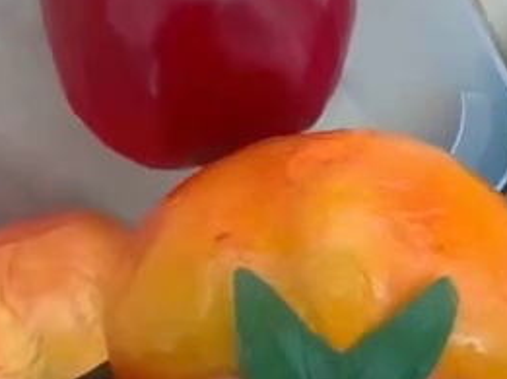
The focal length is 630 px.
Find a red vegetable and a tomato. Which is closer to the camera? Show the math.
Red vegetable: pixel (199, 14), depth ≈ 11.2 cm
Tomato: pixel (337, 308), depth ≈ 7.8 cm
Compare the depths: 7.8 < 11.2
Answer: tomato
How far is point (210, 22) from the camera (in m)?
0.113
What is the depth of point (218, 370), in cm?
8.0
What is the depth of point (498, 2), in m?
0.222
